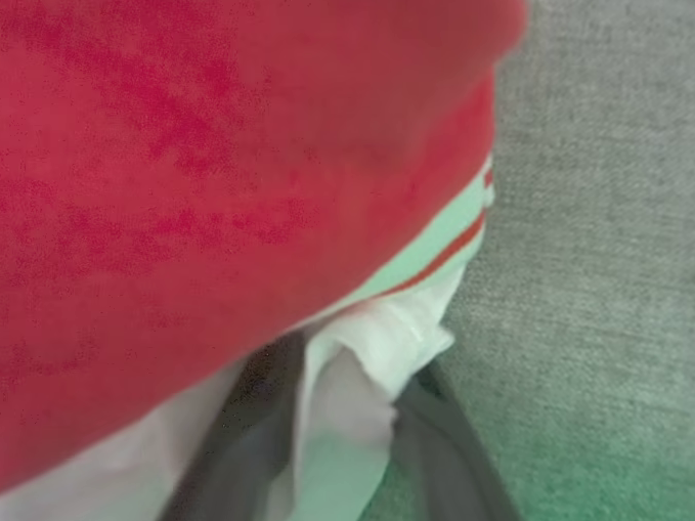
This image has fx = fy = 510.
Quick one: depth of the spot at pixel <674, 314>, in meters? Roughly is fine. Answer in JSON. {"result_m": 0.09}
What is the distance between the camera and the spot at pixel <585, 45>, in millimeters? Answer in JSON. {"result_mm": 97}
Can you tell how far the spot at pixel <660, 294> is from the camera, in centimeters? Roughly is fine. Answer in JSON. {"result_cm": 9}
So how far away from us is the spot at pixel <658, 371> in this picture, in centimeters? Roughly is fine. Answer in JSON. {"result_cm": 9}
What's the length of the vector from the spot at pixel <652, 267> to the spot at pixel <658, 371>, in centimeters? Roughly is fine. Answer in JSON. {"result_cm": 2}
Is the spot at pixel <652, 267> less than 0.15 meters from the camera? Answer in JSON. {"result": true}
